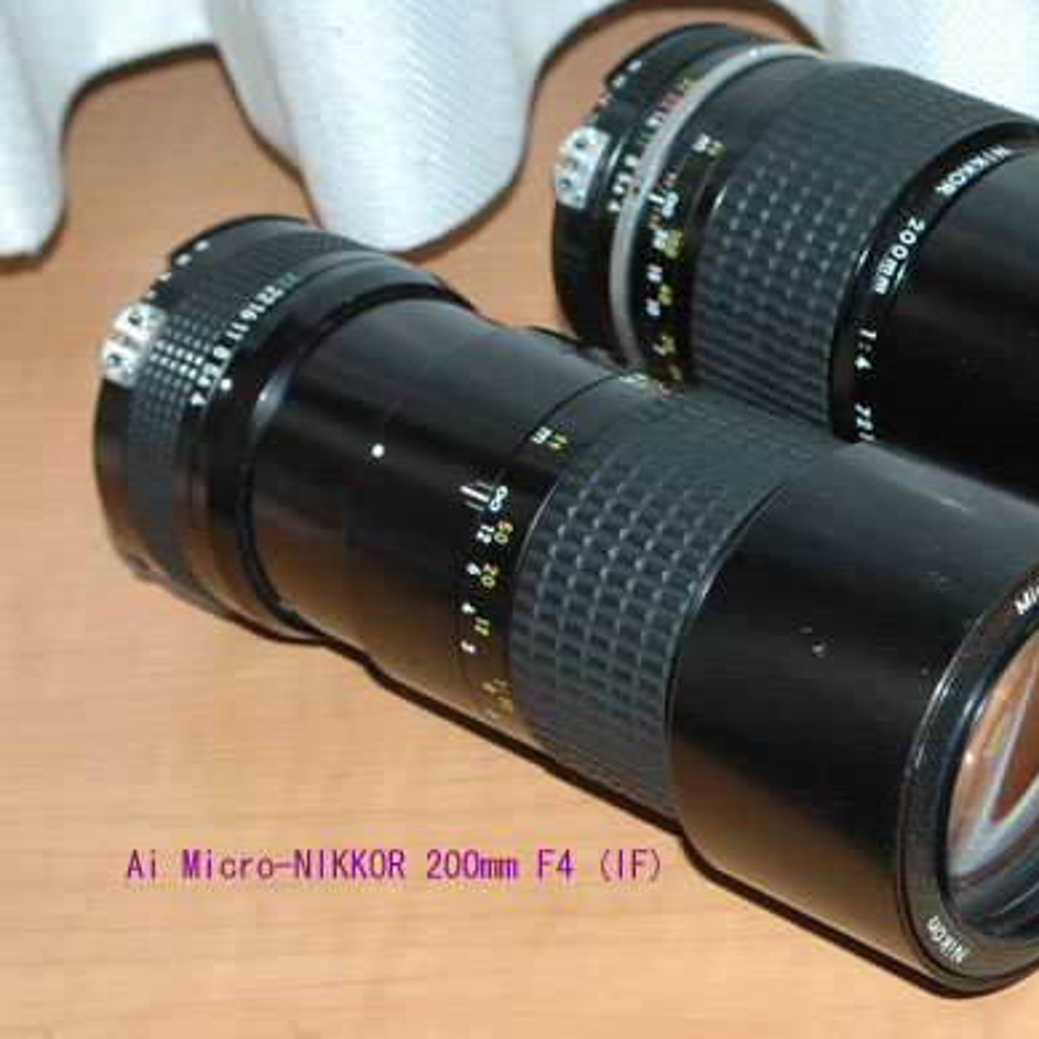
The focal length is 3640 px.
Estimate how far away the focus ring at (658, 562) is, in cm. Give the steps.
Opposite edges: (718, 400), (561, 765)
True size ≈ 5.9 cm
Apparent size = sqrt((718 - 561)^2 + (765 - 400)^2) = 397 px
Depth = focal length * true size / apparent size = 3640 * 5.9 / 397 = 54.1 cm
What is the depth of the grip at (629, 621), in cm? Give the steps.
Opposite edges: (723, 400), (566, 768)
True size ≈ 5.9 cm
Apparent size = sqrt((723 - 566)^2 + (768 - 400)^2) = 400 px
Depth = focal length * true size / apparent size = 3640 * 5.9 / 400 = 53.7 cm
